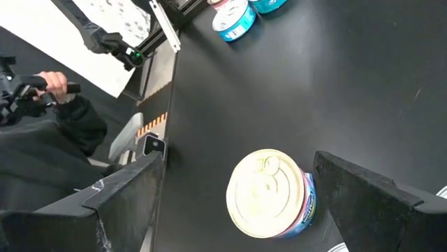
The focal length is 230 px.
Input: What's the minimum gripper opening that fits around the gold-topped can located at column 269, row 192? Reply in plain English.
Output: The width across the gold-topped can located at column 269, row 192 works out to 8.8 centimetres.
Input: Quick one: depth of the gold-topped can located at column 269, row 192? Reply in plain English.
Output: The depth at the gold-topped can located at column 269, row 192 is 21.7 centimetres.
